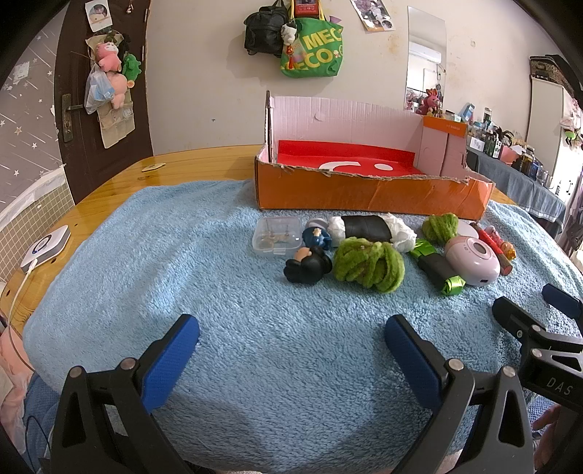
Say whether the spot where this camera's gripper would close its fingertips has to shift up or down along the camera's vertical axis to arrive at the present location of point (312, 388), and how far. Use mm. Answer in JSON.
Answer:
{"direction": "down", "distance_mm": 24}

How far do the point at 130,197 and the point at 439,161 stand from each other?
0.467m

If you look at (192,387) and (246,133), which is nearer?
(192,387)

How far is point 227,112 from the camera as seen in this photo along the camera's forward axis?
116.5 centimetres

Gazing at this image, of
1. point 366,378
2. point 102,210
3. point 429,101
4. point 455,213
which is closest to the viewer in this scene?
point 366,378

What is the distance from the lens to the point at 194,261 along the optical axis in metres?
0.146

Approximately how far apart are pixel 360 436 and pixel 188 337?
8.7 cm

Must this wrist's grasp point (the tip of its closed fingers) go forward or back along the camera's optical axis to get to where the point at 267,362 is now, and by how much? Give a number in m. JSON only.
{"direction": "back", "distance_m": 0.037}

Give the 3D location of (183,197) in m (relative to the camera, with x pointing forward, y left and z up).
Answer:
(0.232, 0.126, 0.064)

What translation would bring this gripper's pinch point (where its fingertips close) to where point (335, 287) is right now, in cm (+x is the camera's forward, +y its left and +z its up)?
(0.0, -2.6, 1.4)

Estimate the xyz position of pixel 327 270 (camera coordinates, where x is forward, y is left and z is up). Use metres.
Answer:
(0.134, -0.021, -0.011)

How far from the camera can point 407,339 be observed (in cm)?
8.1

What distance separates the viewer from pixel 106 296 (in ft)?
0.381

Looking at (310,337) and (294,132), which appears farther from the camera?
(294,132)

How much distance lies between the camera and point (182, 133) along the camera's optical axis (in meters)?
1.245

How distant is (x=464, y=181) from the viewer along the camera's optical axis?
158mm

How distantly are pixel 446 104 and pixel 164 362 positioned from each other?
173.6 cm

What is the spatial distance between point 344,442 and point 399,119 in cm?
43.1

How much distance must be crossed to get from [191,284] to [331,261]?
89mm

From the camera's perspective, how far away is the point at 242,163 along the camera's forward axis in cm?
34.8

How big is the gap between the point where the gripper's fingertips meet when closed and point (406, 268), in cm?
8.5

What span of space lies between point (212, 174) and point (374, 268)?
0.287 meters

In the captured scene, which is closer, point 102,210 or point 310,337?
point 310,337

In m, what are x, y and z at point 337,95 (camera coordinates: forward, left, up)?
(1.067, -0.273, 0.935)

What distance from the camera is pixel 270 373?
0.090 meters

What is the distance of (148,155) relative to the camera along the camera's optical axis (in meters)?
1.273

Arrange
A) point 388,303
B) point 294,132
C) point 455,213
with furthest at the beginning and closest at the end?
point 294,132, point 455,213, point 388,303
